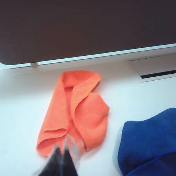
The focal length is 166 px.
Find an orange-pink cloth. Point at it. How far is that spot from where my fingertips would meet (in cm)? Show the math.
Where the fingertips would meet: pixel (61, 155), depth ≈ 9.5 cm
Orange-pink cloth: pixel (75, 110), depth ≈ 39.4 cm
Ahead = object depth − fingertip depth = 39.4 − 9.5 = 29.9 cm
Right of the fingertips ≈ 0.2 cm
Down from the fingertips ≈ 1.5 cm
Straight-line distance = √(ahead² + right² + down²) = √(29.9² + 0.2² + 1.5²) = 29.9 cm
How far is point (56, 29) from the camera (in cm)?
46.8
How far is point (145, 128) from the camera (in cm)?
32.4
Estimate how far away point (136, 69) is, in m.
0.548
